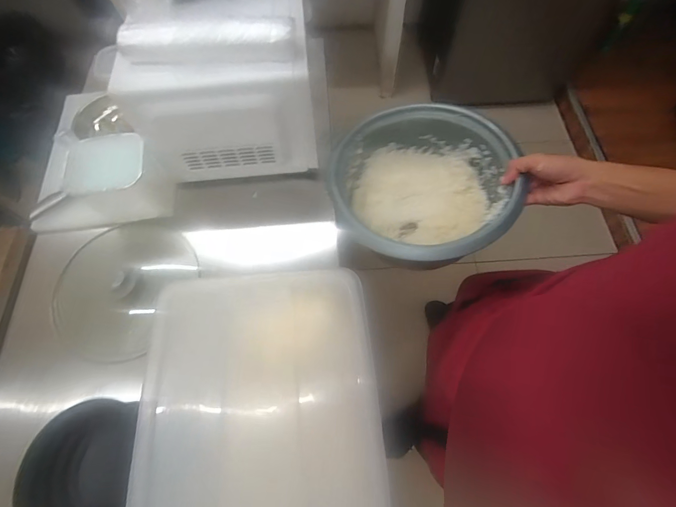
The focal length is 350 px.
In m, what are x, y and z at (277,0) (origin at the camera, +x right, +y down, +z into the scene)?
(-0.102, -0.423, 0.580)

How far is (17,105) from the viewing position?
1.46 meters

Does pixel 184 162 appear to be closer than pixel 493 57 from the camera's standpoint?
Yes

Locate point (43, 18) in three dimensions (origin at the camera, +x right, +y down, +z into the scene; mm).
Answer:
(-1263, -1010, 1468)

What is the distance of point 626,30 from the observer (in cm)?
163.2

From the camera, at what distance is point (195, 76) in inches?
19.68

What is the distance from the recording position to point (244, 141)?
2.002ft

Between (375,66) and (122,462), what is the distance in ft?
7.02

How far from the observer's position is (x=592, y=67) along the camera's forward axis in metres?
1.78

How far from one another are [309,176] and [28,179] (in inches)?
57.16

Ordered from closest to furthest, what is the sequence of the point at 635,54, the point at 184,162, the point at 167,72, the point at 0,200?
1. the point at 167,72
2. the point at 184,162
3. the point at 0,200
4. the point at 635,54

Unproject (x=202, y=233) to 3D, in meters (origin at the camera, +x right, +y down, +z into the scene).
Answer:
(-0.247, -0.037, 0.634)

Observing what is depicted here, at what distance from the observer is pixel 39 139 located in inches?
60.01

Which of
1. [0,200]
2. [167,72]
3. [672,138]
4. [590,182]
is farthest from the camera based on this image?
[672,138]

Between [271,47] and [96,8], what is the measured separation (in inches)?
67.90

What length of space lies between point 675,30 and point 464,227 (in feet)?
6.02

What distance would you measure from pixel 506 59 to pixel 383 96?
699 mm

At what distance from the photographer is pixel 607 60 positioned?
67.78 inches

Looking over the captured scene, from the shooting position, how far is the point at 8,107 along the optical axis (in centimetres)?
143.8

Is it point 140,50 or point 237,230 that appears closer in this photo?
point 140,50

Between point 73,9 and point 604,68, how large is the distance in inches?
99.01

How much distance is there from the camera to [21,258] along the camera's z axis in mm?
1355

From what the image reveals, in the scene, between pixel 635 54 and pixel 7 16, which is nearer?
pixel 7 16
